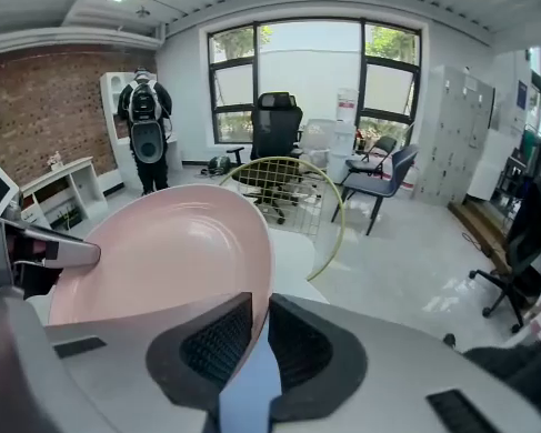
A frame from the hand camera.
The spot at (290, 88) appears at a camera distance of 2.30 m.
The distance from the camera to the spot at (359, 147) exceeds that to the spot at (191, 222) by 2.20 m.
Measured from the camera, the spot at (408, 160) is 0.95 m away.
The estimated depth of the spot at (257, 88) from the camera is 2.41 m.
